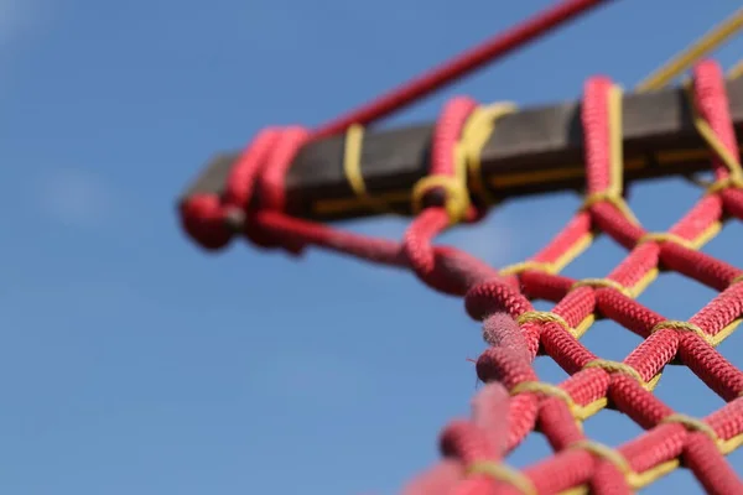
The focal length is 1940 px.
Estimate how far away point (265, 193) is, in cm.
87.2
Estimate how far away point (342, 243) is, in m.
0.845
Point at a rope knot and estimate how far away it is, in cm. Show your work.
Position in the image: (244, 193)
Edge pixels: (206, 248), (301, 128)
Apparent size = sqrt((301 - 206)**2 + (248 - 128)**2) = 153 px
Actual size ~ 7.0 cm
Distance = focal length * actual size / apparent size = 1940 * 7.0 / 153 = 88.8 cm
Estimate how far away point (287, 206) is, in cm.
87.7
